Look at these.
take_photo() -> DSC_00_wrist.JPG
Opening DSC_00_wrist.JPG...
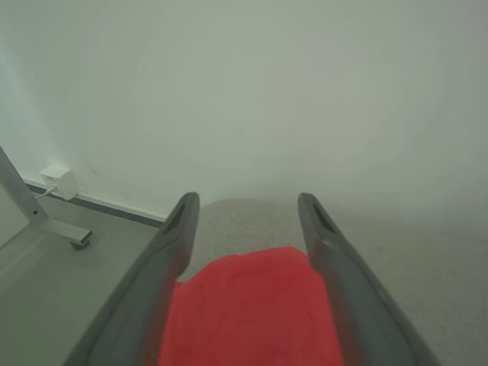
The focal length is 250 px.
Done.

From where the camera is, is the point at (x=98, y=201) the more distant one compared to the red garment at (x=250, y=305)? yes
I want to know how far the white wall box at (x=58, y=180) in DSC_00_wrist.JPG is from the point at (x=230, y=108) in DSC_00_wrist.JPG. Somewhere around 59.3 cm.
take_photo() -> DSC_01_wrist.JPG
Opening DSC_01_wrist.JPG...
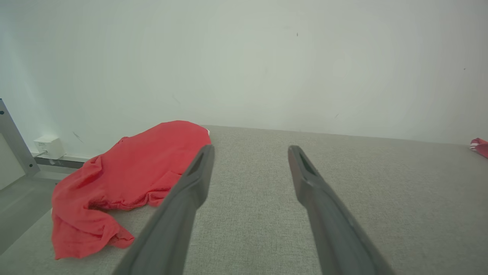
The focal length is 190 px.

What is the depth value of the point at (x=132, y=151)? About 34.9 cm.
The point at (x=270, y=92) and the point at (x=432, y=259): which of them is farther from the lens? The point at (x=270, y=92).
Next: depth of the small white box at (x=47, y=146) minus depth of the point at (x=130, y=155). by 41.2 cm
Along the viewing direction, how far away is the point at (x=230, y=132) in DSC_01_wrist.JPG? 46.8 cm.
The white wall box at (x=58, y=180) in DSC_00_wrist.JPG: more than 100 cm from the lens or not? no
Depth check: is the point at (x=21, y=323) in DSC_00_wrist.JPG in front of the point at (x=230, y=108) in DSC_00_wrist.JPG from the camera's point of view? no
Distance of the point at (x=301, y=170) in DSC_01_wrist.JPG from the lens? Depth: 8.6 cm.
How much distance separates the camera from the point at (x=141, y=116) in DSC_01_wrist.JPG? I'd say 70.9 cm.
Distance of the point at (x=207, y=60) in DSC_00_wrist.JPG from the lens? I'd estimate 41.7 cm.
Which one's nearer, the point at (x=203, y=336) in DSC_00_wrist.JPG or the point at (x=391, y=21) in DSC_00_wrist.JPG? the point at (x=203, y=336) in DSC_00_wrist.JPG
